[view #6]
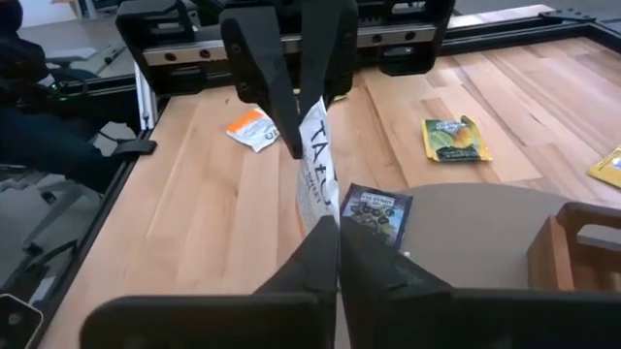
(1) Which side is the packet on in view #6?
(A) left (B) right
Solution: B
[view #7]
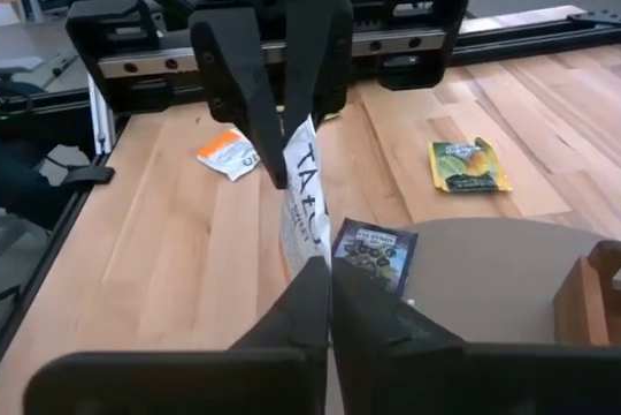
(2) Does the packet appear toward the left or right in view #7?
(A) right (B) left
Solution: A
